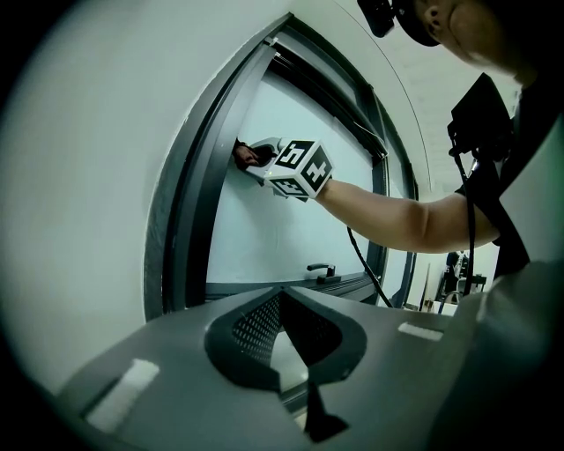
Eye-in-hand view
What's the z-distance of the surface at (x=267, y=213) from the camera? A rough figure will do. 346 millimeters
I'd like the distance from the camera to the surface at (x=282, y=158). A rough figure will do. 192 millimeters
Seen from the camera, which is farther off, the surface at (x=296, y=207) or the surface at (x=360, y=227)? the surface at (x=296, y=207)
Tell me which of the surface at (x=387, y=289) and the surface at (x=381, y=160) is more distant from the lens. the surface at (x=387, y=289)
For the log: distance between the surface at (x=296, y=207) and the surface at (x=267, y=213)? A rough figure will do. 100 millimeters
